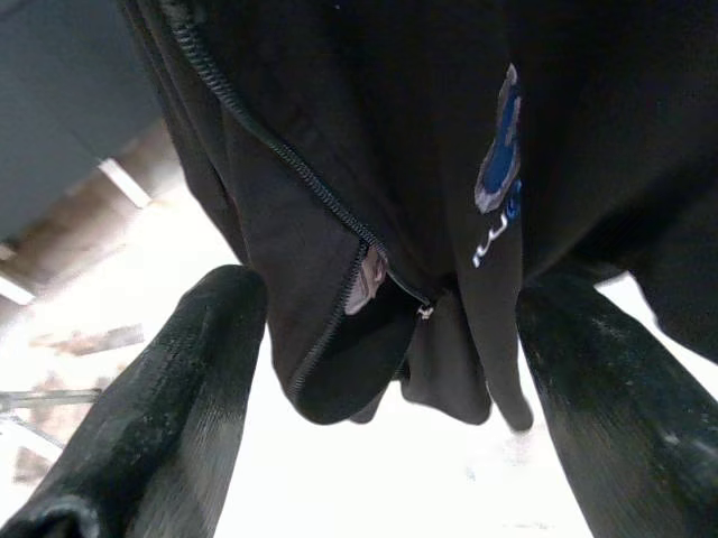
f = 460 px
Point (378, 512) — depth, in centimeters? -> Its depth is about 65.9 centimeters.
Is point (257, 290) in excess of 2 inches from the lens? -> yes
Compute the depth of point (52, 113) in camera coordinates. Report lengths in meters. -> Roughly 0.866 meters.
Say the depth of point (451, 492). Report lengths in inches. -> About 25.5 inches.
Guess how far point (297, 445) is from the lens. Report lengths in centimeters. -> Estimated at 74.0 centimeters.
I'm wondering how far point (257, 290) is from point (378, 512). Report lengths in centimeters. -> The distance is about 66.6 centimeters.
